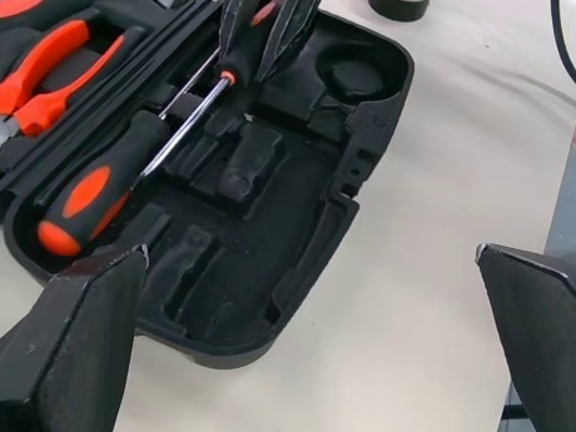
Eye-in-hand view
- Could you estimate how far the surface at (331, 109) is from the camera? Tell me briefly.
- The depth of the surface at (331, 109) is 11.7 inches.
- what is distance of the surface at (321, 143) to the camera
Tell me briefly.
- The surface at (321, 143) appears at a camera distance of 11.4 inches.
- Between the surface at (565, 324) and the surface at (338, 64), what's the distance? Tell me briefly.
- The distance from the surface at (565, 324) to the surface at (338, 64) is 10.7 inches.
